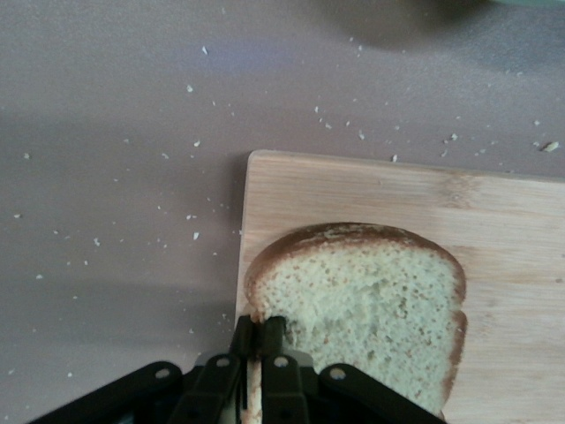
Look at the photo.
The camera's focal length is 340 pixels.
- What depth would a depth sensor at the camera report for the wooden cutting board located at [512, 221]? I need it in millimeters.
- Roughly 167 mm
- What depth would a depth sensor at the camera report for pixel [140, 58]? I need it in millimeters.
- Roughly 143 mm
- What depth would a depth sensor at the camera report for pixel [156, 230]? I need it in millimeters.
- Roughly 167 mm
